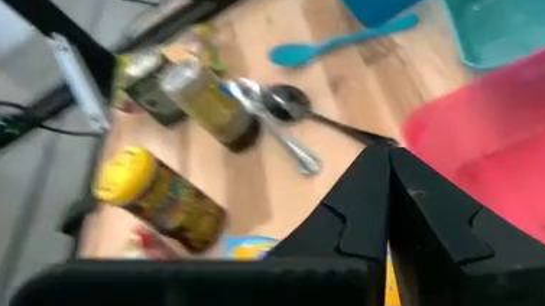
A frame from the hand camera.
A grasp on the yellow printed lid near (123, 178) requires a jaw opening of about 4.9 centimeters.
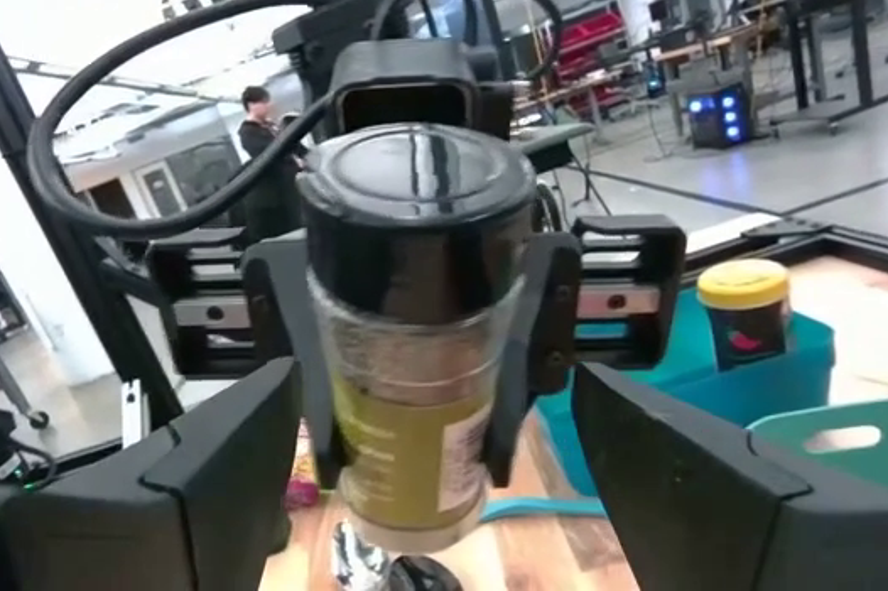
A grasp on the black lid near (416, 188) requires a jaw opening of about 3.9 centimeters.
